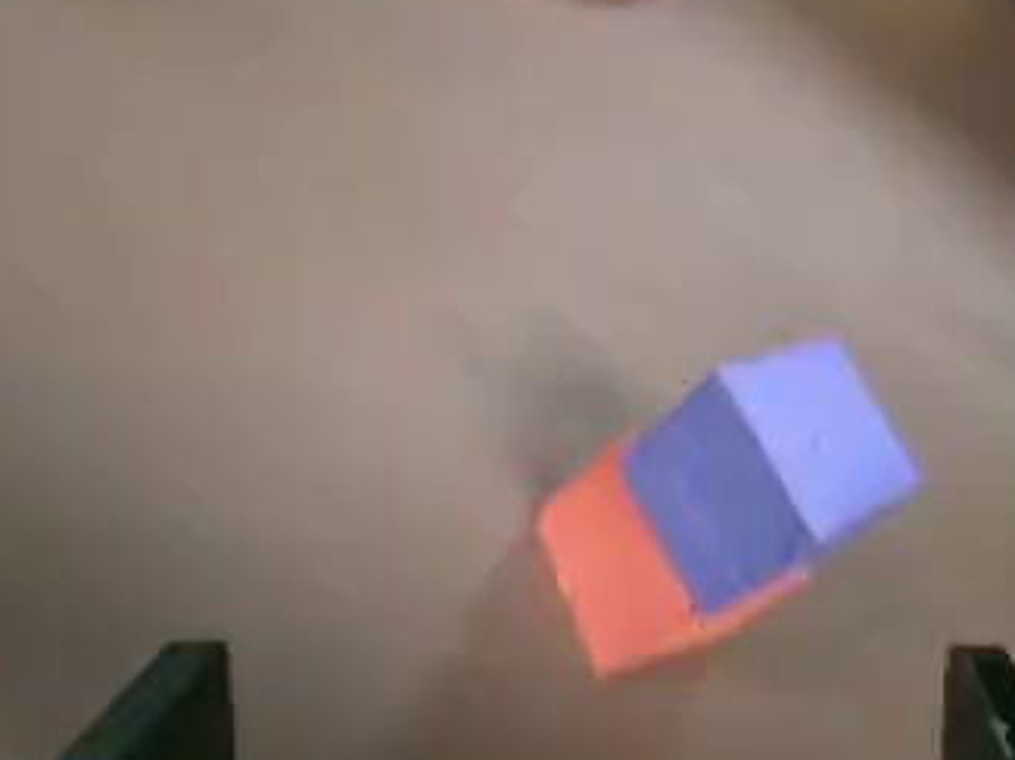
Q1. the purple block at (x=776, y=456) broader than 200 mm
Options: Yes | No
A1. No

